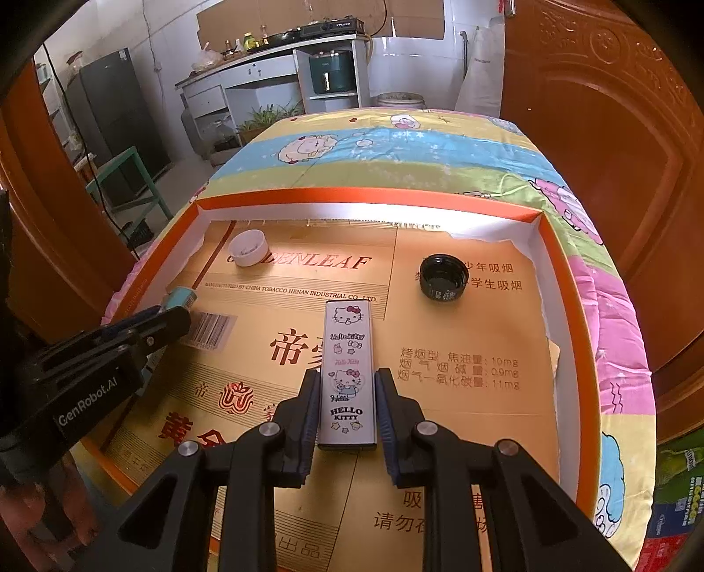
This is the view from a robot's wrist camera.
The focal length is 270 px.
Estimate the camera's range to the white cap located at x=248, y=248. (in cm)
Depth: 19.1 cm.
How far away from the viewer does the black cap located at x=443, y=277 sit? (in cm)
The camera is 16.2 cm from the black cap located at x=443, y=277.
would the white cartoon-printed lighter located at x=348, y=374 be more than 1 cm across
yep
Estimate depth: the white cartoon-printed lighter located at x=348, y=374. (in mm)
I'd estimate 121 mm.
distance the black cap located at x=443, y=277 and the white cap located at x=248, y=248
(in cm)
The distance is about 14.1 cm.
